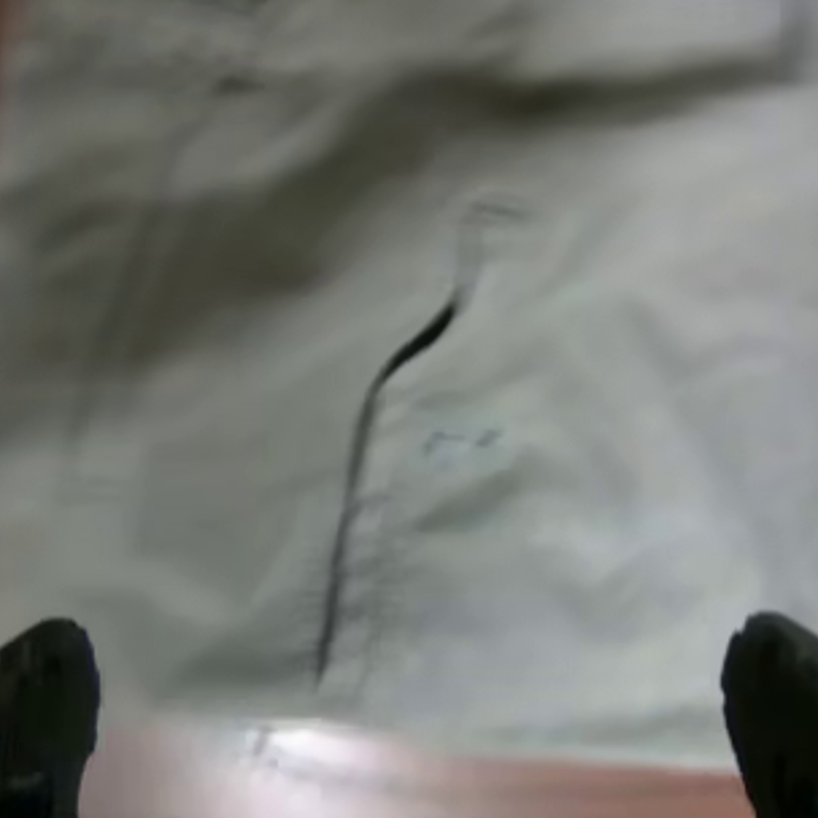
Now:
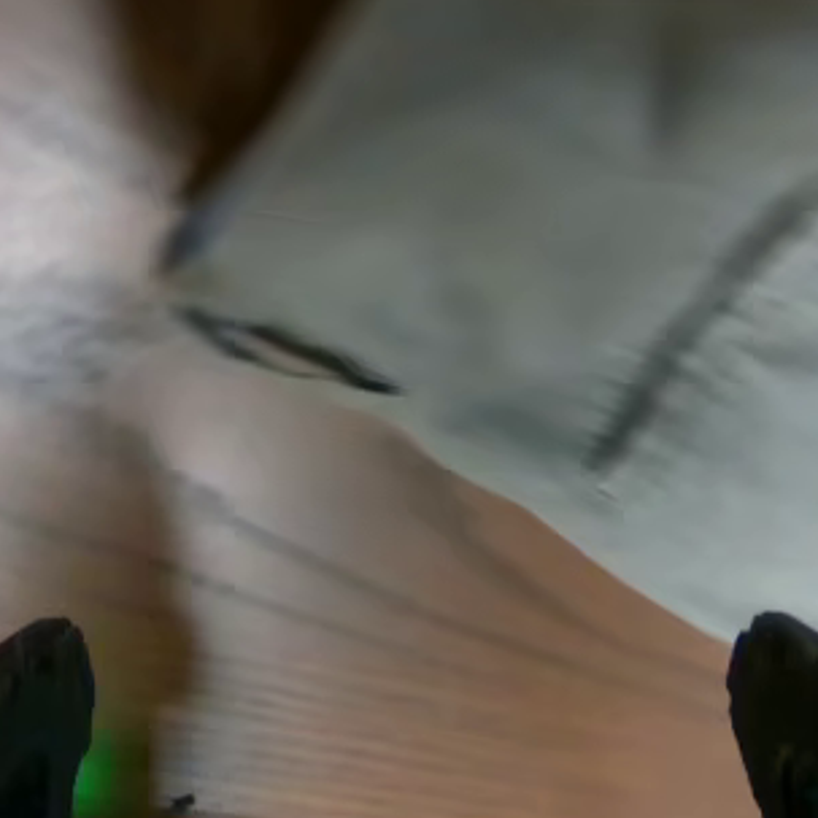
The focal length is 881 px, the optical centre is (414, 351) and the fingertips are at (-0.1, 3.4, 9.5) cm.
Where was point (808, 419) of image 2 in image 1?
[497, 557]
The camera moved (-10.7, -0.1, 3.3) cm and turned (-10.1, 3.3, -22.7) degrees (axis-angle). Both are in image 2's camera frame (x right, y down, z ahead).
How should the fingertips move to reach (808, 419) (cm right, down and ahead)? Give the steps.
In image 1: (497, 557)
Lens distortion: small
With the camera's turn undone = (497, 557) rotated by (10.1, -3.3, 22.7) degrees = (392, 407)
Shift in x = 392 - 808 = -416 px
Pixels from centre = 392 - 414 = -22 px
Depth = (focal length × move right - pixels from centre × move ahead) / shift = (881 × (-10.7) - (-22) × 3.3) / (-416) = (-9426.7 - (-72.6)) / (-416) = -9354.1 / (-416) = 22.5 cm
Right of the camera = (x - centre x) × depth / focal length = (808 - 414) × 22.5 / 881 = 10.1 cm
Down from the camera = (y - centre y) × depth / focal length = (419 - 351) × 22.5 / 881 = 1.7 cm
Offset = (right, down, depth) - fingertips = (10.1, 1.7, 22.5) - (-0.1, 3.4, 9.5) = (10.2, -1.7, 13.0) cm
If I closed now, would that point be between the fingertips? no
